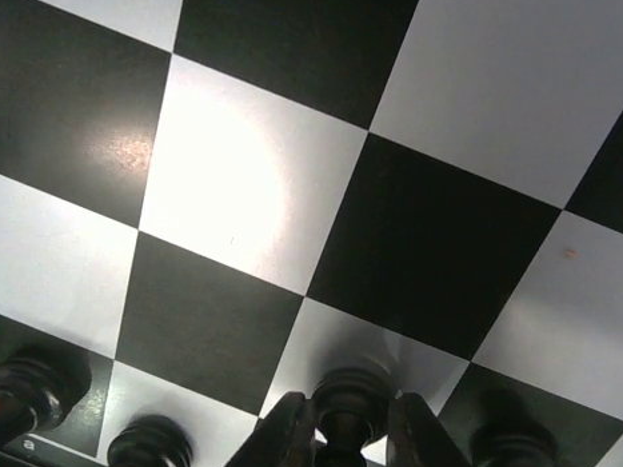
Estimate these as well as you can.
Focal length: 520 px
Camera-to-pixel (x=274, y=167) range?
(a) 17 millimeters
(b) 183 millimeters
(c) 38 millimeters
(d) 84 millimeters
d
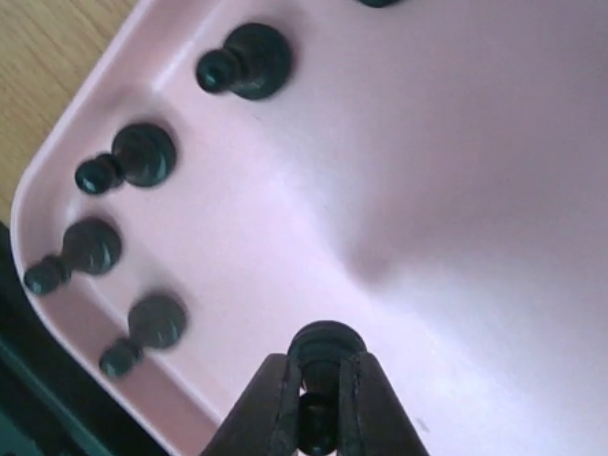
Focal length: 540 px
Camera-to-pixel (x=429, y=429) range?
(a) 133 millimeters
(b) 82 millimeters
a
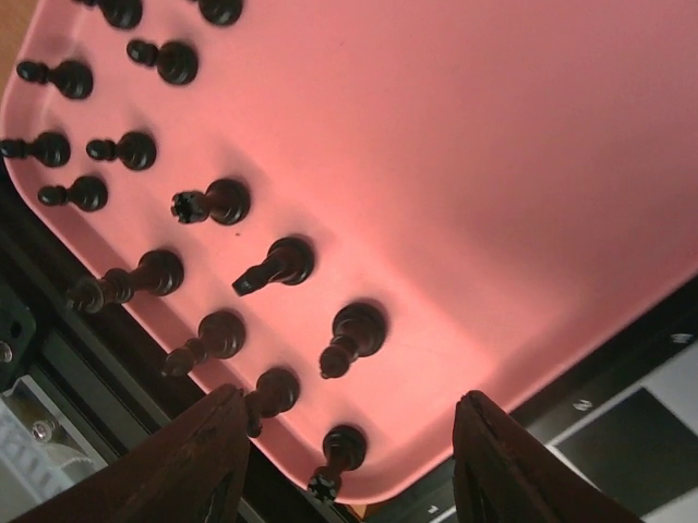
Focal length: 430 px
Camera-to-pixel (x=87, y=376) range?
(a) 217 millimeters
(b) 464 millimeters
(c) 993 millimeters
a
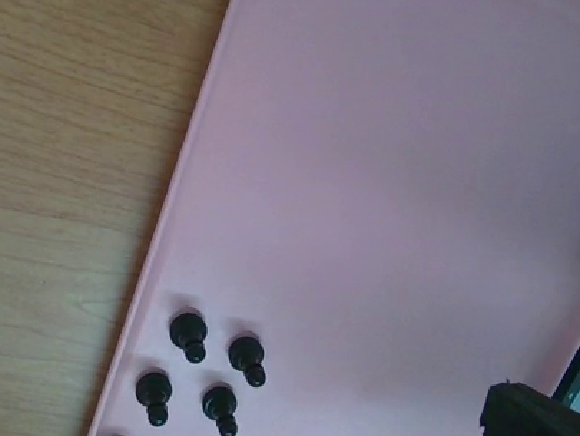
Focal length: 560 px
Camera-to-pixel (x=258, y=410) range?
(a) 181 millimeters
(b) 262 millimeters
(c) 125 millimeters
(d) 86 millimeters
b
